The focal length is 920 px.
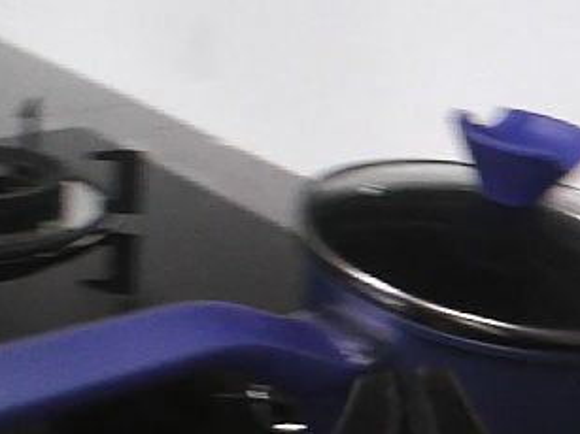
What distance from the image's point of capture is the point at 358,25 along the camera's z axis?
742 mm

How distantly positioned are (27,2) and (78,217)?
1.637 feet

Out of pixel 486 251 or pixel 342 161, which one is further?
pixel 342 161

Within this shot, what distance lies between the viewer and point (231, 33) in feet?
2.824

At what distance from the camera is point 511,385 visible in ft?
1.012

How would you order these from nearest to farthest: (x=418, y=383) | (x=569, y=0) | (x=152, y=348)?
1. (x=418, y=383)
2. (x=152, y=348)
3. (x=569, y=0)

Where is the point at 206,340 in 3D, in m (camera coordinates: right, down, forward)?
(-0.024, 0.036, 0.275)

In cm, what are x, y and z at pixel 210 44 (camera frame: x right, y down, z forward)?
(-7.4, -16.3, 88.5)

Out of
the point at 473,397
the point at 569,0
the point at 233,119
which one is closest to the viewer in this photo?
the point at 473,397

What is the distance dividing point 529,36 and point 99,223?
336 millimetres

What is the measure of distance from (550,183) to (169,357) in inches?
6.50

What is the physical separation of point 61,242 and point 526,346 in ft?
1.401

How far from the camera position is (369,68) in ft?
2.441

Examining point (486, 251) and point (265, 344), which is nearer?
point (265, 344)

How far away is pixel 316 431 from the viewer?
0.335 meters

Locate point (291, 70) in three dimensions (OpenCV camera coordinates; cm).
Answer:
(0.2, -12.8, 81.3)

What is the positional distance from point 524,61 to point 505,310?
0.366 meters

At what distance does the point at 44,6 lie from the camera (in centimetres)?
108.1

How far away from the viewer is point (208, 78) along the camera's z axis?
2.949 feet

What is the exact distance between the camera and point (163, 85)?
95.4cm

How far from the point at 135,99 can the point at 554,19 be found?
51.0 cm

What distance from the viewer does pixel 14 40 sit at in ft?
3.770

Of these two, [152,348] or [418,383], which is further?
[152,348]
